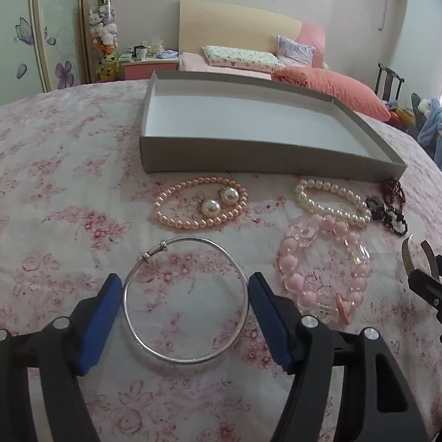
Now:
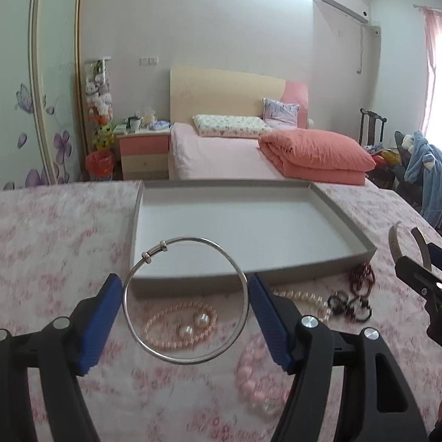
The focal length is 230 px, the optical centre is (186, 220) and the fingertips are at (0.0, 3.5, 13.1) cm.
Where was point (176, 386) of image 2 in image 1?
[198, 279]
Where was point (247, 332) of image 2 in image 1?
[284, 218]
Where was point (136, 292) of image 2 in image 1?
[146, 166]
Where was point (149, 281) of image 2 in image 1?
[161, 144]
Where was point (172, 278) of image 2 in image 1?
[189, 139]
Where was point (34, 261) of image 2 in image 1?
[27, 152]
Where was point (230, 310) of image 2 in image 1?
[262, 192]
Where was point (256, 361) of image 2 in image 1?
[300, 250]
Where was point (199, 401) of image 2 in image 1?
[229, 302]
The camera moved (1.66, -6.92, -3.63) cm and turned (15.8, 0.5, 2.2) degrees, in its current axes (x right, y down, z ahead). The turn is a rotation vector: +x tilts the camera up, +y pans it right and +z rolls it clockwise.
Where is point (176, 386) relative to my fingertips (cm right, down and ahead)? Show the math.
Same point in image 1: (198, 279)
Lens distortion: too large to triangulate
Depth ≈ 15.7 cm
Right of the camera ≈ -0.8 cm
Down from the camera ≈ 14.0 cm
From the fingertips = (right, down, depth) - fingertips = (-0.8, 14.0, 15.7) - (0.0, 3.5, 13.1) = (-0.8, 10.5, 2.6) cm
Between the fingers? no
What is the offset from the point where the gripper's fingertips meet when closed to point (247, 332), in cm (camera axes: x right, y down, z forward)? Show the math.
Same point in image 1: (284, 218)
Lens distortion: too large to triangulate
Depth ≈ 20.0 cm
Right of the camera ≈ 6.0 cm
Down from the camera ≈ 11.0 cm
From the fingertips = (right, down, depth) - fingertips = (6.0, 11.0, 20.0) - (0.0, 3.5, 13.1) = (6.0, 7.5, 6.9) cm
Between the fingers? no
